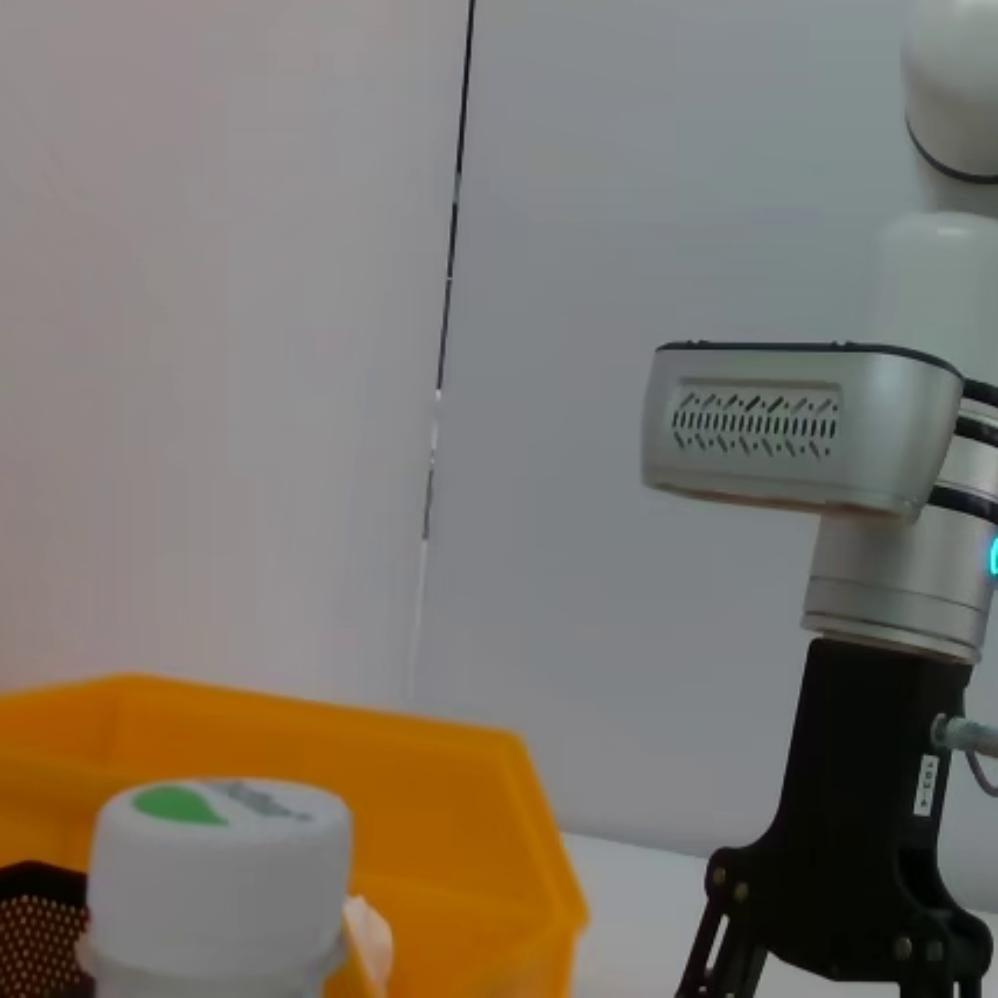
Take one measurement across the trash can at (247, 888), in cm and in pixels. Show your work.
True size ~ 3.1 cm
Endpoints: (87, 888), (346, 888)
Apparent size = 346 - 87 = 259 px
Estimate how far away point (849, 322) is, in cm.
82.1
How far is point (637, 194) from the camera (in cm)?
86.2
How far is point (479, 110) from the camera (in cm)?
89.5
